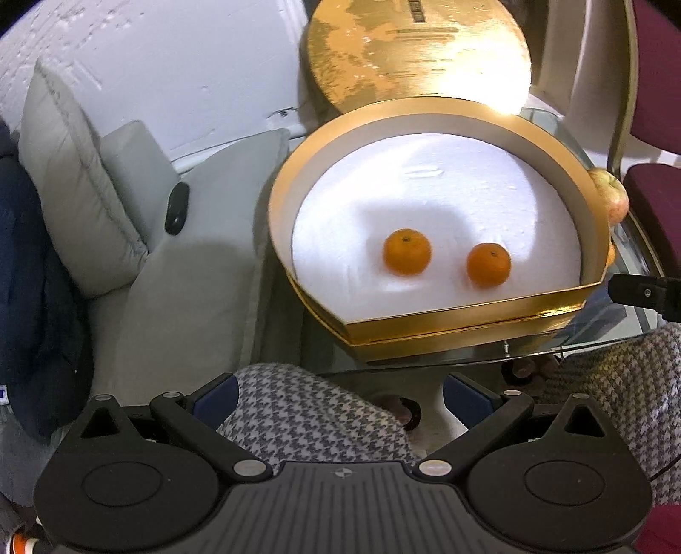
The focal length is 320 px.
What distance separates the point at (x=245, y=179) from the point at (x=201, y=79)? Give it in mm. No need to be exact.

243 millimetres

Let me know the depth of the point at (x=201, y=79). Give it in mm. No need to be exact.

423 millimetres

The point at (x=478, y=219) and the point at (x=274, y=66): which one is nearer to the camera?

the point at (x=478, y=219)

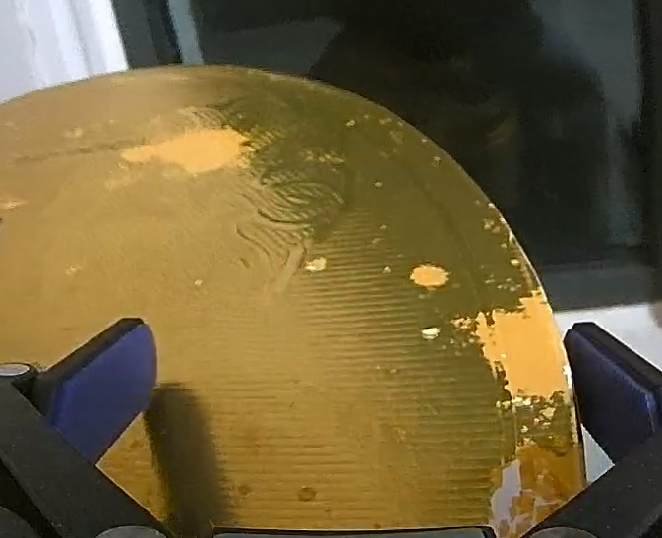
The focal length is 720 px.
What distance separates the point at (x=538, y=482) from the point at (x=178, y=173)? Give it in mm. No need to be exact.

120 millimetres

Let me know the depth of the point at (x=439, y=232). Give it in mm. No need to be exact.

152 millimetres

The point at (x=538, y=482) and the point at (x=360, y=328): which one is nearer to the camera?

the point at (x=538, y=482)

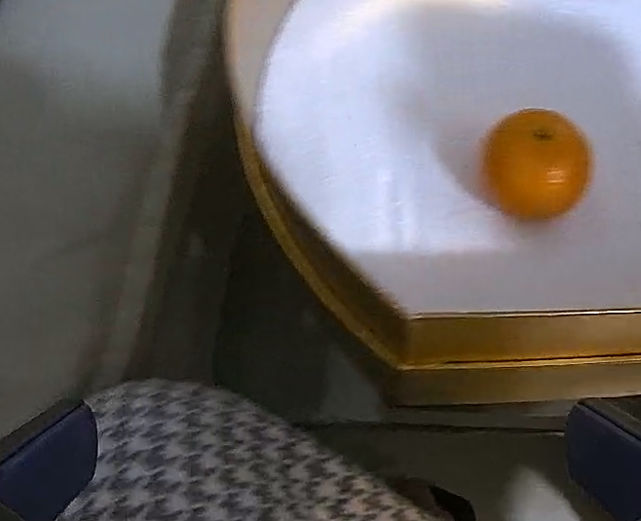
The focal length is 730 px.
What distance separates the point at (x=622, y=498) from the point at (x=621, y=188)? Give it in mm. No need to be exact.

229 millimetres

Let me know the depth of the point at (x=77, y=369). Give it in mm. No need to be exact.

311 millimetres

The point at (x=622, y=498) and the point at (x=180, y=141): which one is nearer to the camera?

the point at (x=622, y=498)

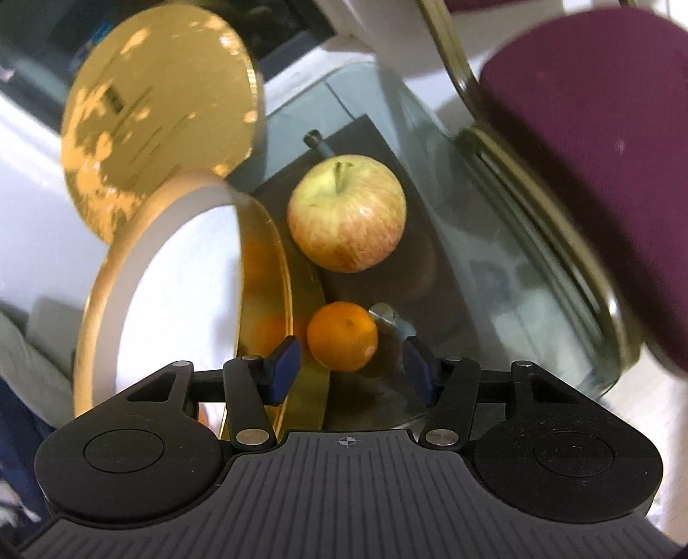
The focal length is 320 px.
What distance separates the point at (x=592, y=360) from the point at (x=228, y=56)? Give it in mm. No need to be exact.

450 millimetres

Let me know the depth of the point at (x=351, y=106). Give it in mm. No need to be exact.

373 millimetres

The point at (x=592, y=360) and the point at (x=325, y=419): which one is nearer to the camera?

the point at (x=592, y=360)

